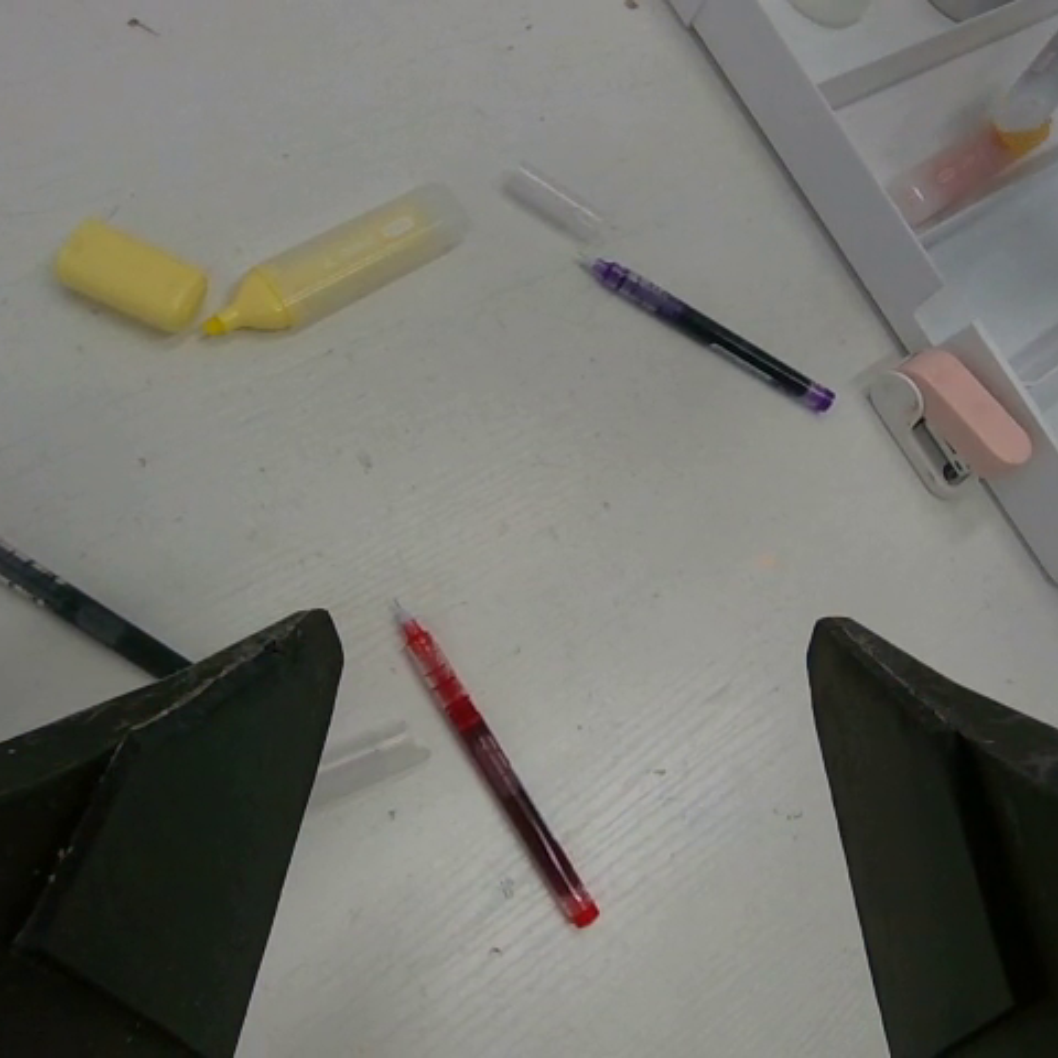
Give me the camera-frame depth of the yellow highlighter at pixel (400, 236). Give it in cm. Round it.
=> Around 32 cm.
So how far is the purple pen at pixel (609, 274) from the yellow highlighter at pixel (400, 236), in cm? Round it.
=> The distance is about 8 cm.
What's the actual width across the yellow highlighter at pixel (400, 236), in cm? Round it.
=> 3 cm or so.
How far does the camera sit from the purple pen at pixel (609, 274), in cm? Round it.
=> 35 cm.
